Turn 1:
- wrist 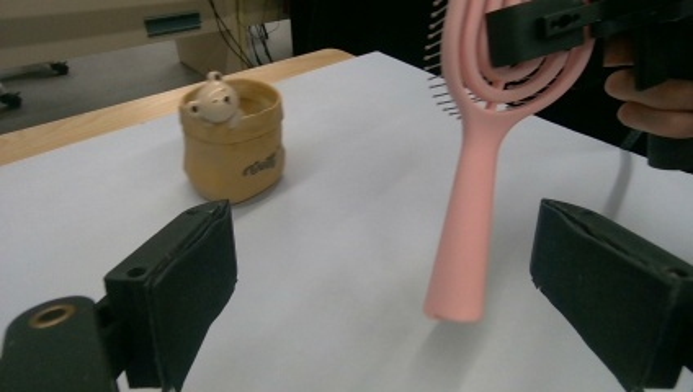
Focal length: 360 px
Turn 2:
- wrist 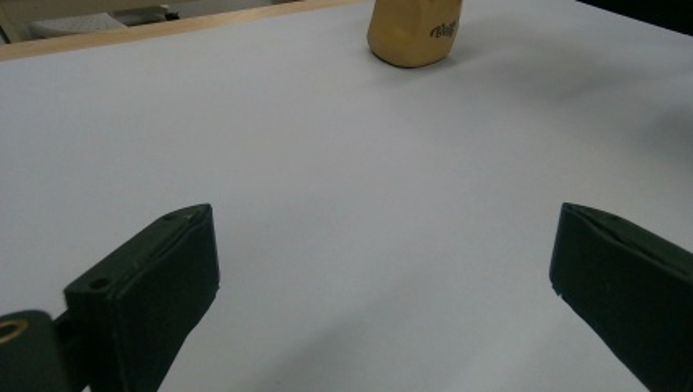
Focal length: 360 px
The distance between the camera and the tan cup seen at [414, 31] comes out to 0.302 m.
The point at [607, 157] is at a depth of 0.250 m.
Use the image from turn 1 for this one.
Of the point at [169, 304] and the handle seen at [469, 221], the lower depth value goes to the point at [169, 304].
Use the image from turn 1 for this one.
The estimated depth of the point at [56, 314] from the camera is 0.060 m.
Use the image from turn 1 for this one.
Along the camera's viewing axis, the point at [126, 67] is 1.846 m out.
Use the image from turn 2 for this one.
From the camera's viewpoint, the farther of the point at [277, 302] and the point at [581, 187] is the point at [581, 187].
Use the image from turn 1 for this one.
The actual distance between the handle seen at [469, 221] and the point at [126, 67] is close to 2.181 m.
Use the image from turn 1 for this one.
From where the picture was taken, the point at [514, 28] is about 0.143 m away.
